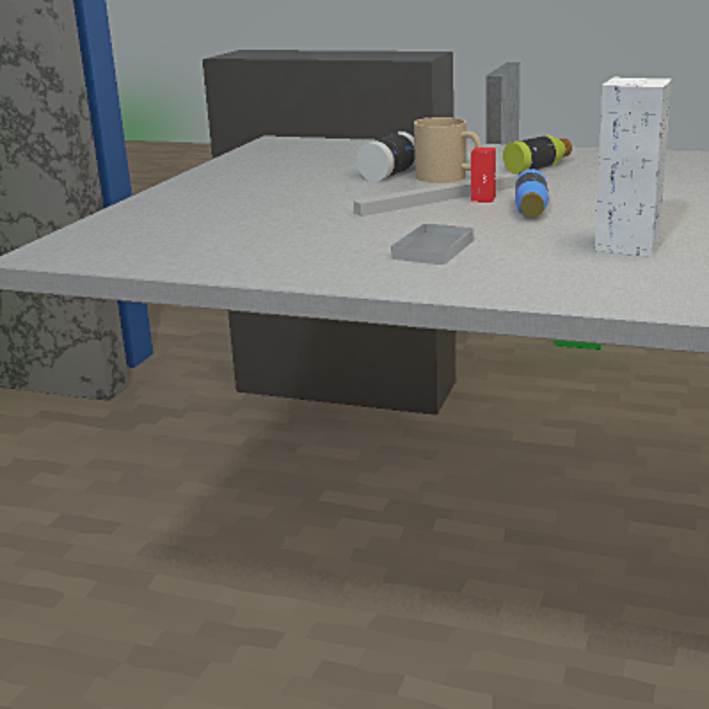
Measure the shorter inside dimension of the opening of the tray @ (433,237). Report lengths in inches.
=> approximately 2.3 inches
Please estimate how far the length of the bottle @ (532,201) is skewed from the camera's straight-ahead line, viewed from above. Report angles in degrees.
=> approximately 11°
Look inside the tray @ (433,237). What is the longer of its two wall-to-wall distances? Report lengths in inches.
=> approximately 3.7 inches
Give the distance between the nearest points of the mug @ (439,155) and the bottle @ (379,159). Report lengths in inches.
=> approximately 0.5 inches
